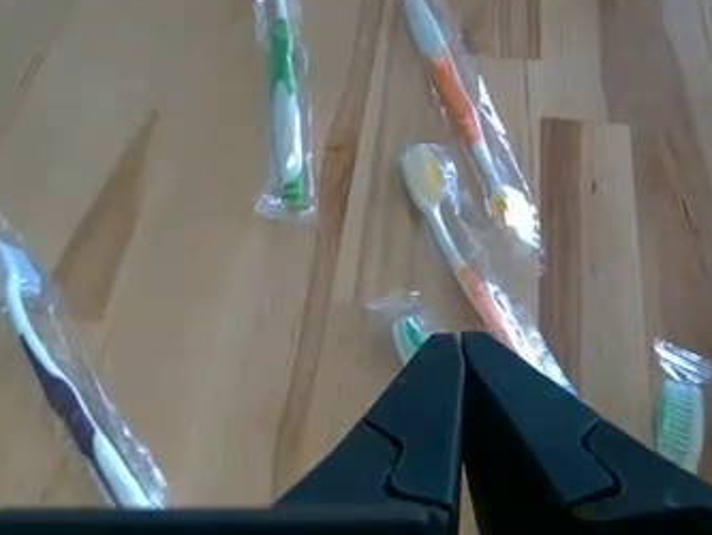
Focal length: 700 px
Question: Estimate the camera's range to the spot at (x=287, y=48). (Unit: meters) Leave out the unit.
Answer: 0.364

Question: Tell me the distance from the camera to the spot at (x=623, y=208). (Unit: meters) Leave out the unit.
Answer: 0.308

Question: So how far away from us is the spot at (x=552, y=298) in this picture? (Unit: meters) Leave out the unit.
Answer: 0.288

